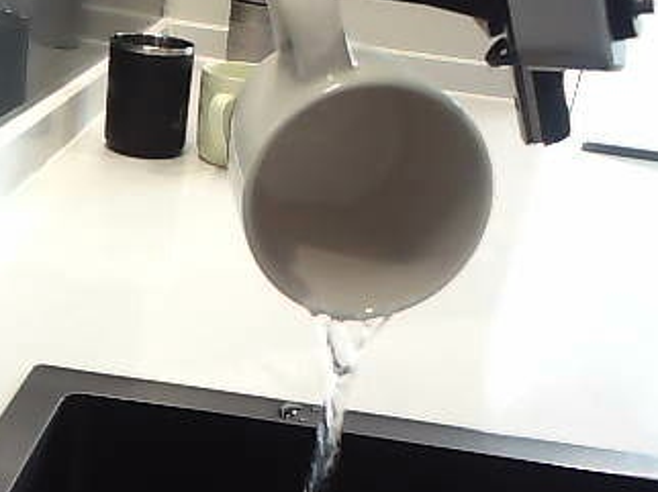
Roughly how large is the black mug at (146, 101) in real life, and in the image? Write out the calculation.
Actual size ≈ 11.8 cm
Edge pixels: (141, 155), (154, 35)
Apparent size = √((154 - 141)² + (155 - 35)²) = 121 px
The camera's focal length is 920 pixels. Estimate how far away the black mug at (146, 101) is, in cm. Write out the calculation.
Depth = focal length · actual size / apparent size = 920 · 11.8 / 121 = 89.7 cm
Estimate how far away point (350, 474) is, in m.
0.488
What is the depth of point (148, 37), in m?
0.938
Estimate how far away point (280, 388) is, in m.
0.539
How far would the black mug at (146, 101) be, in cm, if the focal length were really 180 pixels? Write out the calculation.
Depth = focal length · actual size / apparent size = 180 · 11.8 / 121 = 17.6 cm
